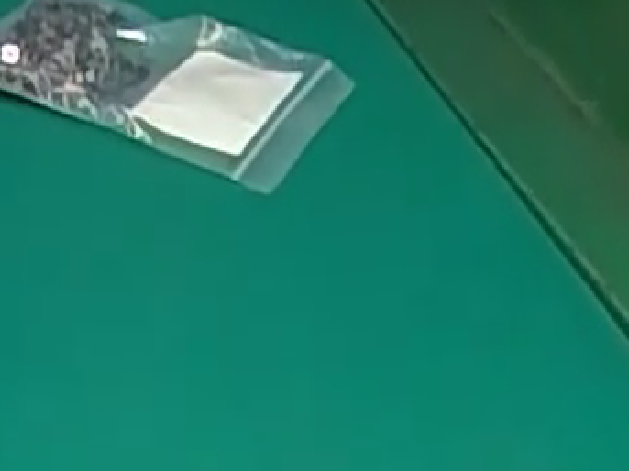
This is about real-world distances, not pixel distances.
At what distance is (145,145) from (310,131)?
0.074 metres

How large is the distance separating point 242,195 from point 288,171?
0.068 ft

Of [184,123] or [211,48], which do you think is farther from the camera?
[211,48]

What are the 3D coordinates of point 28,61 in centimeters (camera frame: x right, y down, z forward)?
(-12.0, -7.3, 58.1)

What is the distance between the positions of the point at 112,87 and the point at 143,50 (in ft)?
0.097

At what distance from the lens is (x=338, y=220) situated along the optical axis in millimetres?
555

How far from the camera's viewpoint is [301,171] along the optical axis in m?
0.549

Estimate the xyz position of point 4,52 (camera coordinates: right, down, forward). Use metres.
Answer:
(-0.128, -0.076, 0.571)

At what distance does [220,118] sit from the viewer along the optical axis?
55.5cm

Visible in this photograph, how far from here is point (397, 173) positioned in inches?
21.29

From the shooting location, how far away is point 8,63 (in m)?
0.570

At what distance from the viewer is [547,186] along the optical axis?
0.578 m

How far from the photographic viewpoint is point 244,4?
784 mm

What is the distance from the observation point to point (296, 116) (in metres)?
0.579

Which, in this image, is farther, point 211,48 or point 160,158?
point 211,48

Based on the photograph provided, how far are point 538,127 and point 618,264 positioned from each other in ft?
0.366

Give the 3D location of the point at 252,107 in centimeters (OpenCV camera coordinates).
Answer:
(-2.6, -5.2, 56.8)

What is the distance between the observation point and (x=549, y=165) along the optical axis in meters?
0.609

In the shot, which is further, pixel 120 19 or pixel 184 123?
pixel 120 19

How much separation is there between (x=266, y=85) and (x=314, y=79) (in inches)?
0.81

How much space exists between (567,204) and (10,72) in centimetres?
23.2
